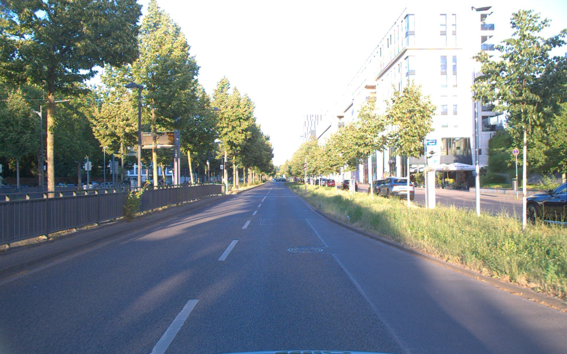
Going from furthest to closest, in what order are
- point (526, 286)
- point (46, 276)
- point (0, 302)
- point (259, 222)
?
point (259, 222), point (46, 276), point (526, 286), point (0, 302)

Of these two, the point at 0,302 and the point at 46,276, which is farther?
the point at 46,276

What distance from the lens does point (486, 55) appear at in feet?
40.4

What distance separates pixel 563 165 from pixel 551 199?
21798 millimetres

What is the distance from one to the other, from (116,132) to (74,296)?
45687 millimetres

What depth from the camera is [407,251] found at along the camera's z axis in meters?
10.2

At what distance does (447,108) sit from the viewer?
70.7m

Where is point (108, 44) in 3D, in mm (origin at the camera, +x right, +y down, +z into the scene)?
(-4093, -2814, 10861)

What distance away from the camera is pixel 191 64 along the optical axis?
21.6 metres

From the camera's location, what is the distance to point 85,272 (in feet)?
25.3

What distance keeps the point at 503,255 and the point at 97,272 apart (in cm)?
647

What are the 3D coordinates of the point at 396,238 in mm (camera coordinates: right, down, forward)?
(2620, 1490, 11571)

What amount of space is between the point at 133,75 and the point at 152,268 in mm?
15407

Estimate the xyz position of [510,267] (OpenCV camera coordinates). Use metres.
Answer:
(3.36, 1.35, 7.20)

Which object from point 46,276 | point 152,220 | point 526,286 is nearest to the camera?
point 526,286

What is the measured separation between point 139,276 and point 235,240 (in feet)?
14.5

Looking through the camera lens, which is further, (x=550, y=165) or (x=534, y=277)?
(x=550, y=165)

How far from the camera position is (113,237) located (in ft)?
39.1

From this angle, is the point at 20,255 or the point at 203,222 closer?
the point at 20,255

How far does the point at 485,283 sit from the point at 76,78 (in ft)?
35.9

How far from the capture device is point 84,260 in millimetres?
8889

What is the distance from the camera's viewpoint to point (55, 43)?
1062 cm

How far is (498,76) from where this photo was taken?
1222cm
